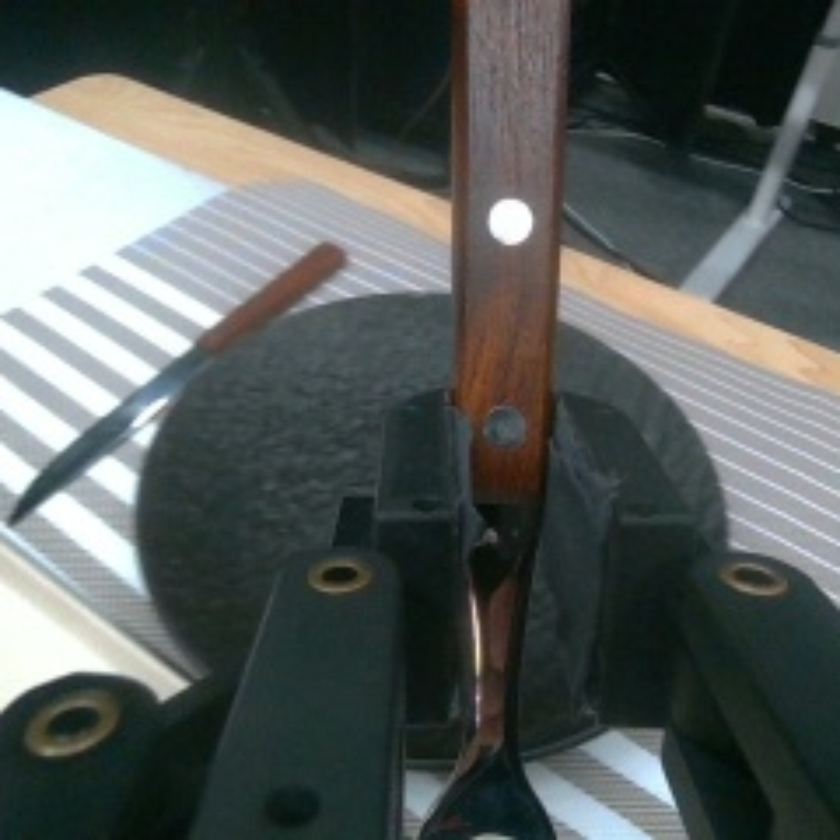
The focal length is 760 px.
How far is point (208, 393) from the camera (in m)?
0.299
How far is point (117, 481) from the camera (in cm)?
29.3
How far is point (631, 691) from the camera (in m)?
0.076
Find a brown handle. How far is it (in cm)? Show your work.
Position in the image: (516, 145)
Endpoints: (453, 249), (558, 253)
Apparent span = sqrt((558 - 453)^2 + (253 - 249)^2) = 105 px
Real span ≈ 1.2 cm
Distance = focal length * real span / apparent span = 760 * 1.2 / 105 = 8.7 cm
